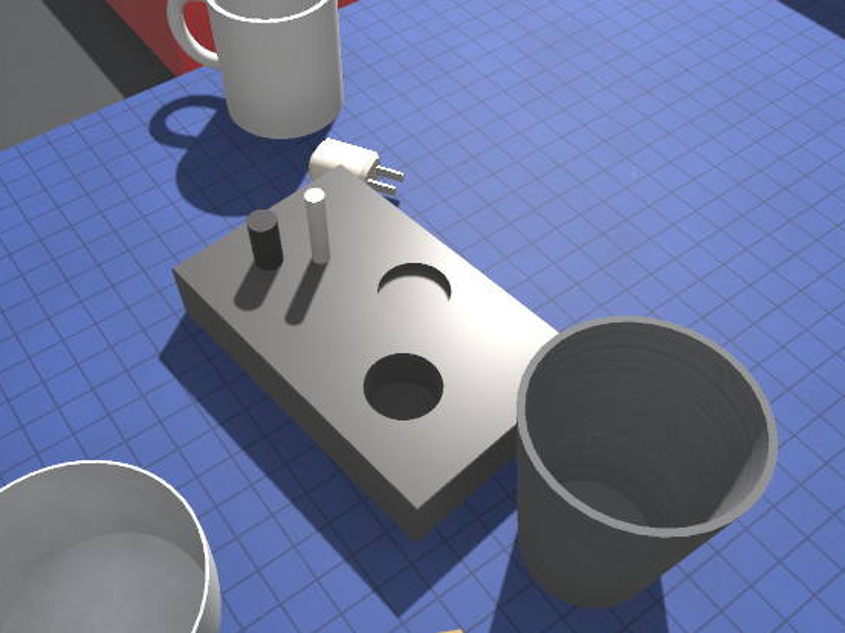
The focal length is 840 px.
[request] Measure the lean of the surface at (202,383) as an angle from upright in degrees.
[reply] 90
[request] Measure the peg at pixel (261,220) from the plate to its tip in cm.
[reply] 2.9
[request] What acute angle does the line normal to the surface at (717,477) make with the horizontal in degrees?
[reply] 7
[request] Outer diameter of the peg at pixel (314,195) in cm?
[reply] 1.0
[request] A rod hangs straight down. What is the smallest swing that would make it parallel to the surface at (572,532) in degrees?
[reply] 7
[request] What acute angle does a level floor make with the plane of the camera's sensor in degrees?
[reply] 38
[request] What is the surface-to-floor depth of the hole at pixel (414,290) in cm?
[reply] 0.5
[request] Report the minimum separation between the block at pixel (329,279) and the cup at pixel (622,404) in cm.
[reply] 1.6
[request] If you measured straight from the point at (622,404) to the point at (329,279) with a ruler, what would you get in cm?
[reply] 16.0
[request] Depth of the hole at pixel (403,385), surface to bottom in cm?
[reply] 2.5
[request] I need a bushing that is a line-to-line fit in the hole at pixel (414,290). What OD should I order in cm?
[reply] 3.7
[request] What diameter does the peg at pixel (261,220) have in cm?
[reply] 1.5
